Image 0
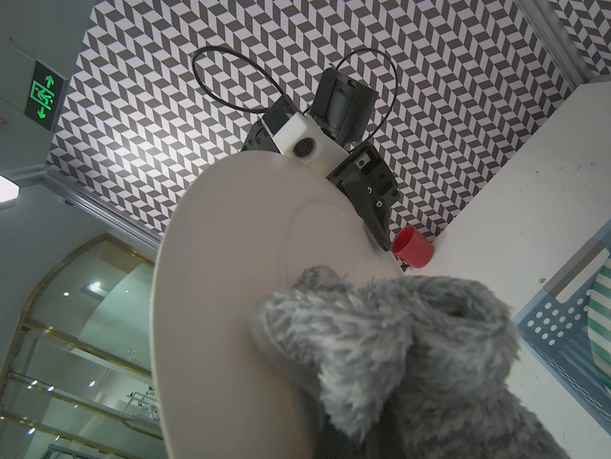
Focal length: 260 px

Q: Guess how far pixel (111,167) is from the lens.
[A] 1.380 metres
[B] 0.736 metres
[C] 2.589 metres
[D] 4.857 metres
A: [B] 0.736 metres
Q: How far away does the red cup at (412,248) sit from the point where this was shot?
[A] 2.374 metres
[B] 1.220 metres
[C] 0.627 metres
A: [C] 0.627 metres
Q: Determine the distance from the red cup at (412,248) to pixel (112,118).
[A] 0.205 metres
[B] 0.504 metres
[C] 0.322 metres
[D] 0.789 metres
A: [D] 0.789 metres
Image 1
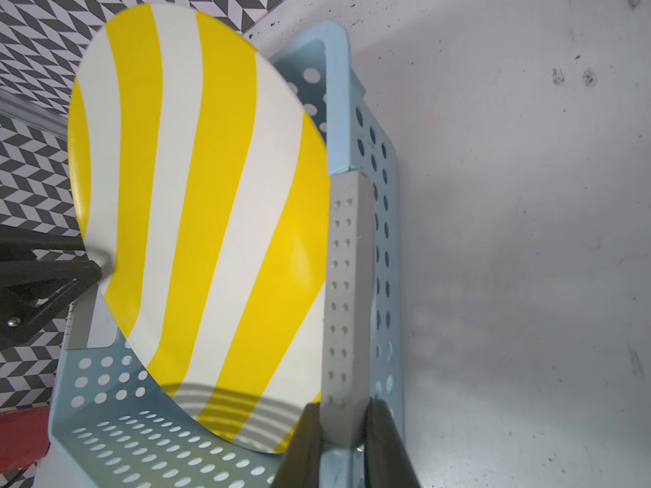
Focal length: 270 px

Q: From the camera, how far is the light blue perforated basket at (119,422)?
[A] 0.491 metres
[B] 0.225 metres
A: [B] 0.225 metres
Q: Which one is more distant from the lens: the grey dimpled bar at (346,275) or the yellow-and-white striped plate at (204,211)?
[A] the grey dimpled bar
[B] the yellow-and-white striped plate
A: [B] the yellow-and-white striped plate
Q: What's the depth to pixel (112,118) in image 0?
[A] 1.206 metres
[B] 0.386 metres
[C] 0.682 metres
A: [C] 0.682 metres
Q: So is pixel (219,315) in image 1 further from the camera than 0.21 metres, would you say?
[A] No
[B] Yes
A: [A] No
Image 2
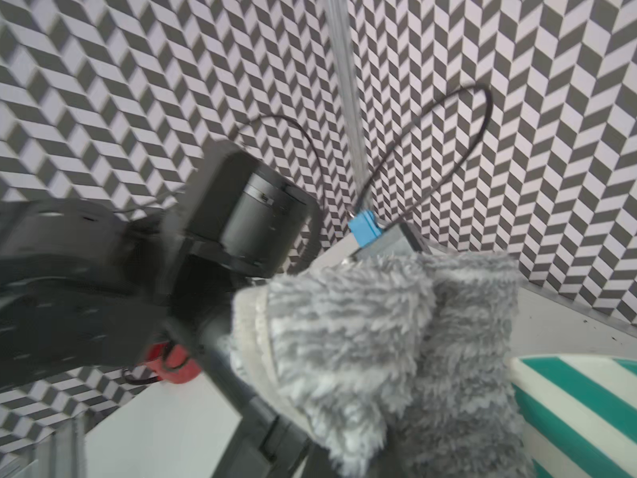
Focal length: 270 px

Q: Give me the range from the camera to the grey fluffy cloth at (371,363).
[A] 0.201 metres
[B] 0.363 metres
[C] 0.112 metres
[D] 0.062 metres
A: [D] 0.062 metres
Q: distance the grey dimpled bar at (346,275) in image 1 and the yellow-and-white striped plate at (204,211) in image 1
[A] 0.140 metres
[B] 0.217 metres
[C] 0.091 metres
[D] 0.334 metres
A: [C] 0.091 metres
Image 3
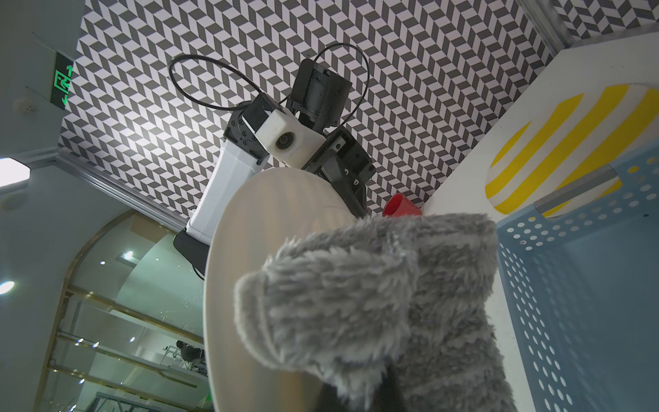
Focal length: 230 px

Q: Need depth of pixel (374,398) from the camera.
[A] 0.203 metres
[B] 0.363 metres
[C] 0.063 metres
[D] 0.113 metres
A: [C] 0.063 metres
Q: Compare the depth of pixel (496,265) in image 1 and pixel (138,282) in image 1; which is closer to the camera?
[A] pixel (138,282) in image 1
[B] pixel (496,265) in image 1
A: [B] pixel (496,265) in image 1
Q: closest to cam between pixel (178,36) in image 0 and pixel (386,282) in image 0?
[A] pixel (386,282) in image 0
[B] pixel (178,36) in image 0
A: [A] pixel (386,282) in image 0
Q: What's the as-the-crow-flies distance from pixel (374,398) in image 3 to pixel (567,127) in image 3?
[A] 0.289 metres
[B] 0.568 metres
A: [B] 0.568 metres
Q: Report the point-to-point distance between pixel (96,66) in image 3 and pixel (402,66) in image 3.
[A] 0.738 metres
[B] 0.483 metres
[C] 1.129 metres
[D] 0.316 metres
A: [A] 0.738 metres
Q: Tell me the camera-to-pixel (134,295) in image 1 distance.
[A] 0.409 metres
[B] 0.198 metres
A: [B] 0.198 metres
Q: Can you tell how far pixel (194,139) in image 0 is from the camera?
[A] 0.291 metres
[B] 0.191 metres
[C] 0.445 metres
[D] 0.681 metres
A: [D] 0.681 metres
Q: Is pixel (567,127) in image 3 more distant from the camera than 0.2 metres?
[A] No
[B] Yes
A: [B] Yes
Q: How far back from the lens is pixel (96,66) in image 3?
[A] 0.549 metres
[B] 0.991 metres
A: [A] 0.549 metres
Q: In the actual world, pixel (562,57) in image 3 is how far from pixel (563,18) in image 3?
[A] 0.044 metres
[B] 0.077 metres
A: [B] 0.077 metres
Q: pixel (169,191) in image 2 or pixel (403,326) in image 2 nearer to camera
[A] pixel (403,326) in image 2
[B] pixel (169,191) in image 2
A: [A] pixel (403,326) in image 2
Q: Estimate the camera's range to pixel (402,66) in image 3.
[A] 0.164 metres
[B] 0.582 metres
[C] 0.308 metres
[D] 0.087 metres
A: [B] 0.582 metres
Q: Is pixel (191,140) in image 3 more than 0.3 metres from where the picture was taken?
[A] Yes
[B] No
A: [A] Yes
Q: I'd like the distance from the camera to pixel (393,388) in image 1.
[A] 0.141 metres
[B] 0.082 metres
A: [A] 0.141 metres
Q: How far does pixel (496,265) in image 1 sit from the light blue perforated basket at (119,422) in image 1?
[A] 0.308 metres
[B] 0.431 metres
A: [A] 0.308 metres
